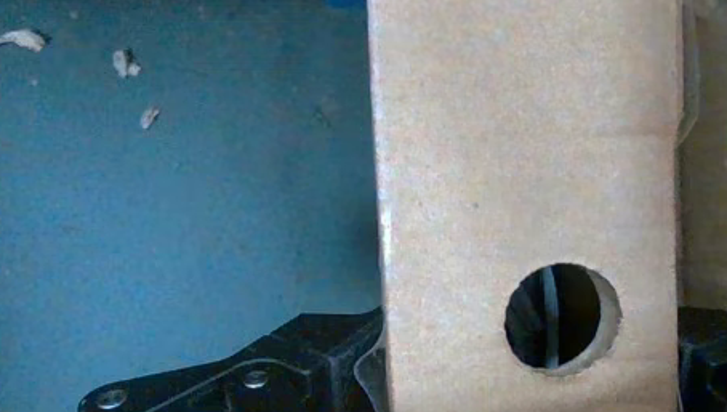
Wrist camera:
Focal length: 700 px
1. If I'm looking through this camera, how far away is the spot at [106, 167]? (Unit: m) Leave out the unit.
0.297
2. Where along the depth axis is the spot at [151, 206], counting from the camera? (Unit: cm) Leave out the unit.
29.8
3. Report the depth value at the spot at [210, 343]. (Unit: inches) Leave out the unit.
11.7
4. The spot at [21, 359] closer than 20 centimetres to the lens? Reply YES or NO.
NO
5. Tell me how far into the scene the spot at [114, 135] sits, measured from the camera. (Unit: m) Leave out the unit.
0.297
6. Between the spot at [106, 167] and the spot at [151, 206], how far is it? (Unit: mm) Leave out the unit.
22
